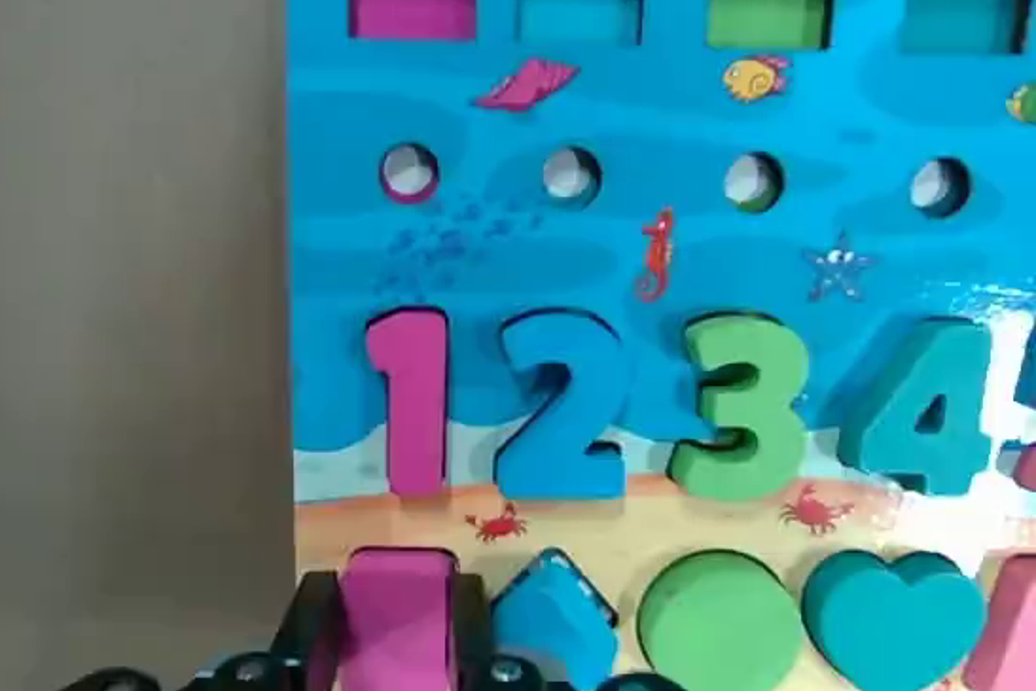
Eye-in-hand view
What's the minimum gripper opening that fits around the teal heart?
approx. 3.6 centimeters
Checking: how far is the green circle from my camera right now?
approx. 15.7 centimeters
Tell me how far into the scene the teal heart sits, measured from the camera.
approx. 15.6 centimeters
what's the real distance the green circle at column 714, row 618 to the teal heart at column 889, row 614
approx. 3.7 centimeters
